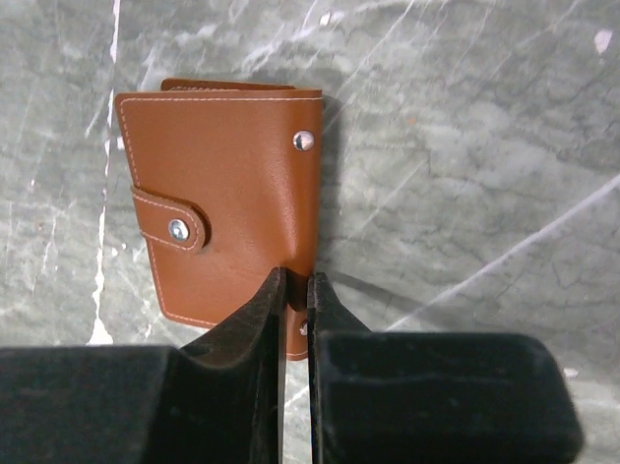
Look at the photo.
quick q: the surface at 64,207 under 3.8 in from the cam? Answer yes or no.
No
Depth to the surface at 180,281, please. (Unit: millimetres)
~171 mm
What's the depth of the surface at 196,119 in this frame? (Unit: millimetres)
~138 mm
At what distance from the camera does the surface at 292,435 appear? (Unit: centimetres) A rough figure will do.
~20 cm
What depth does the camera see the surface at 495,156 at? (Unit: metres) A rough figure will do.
~0.12 m
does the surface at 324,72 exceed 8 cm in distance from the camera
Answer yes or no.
Yes
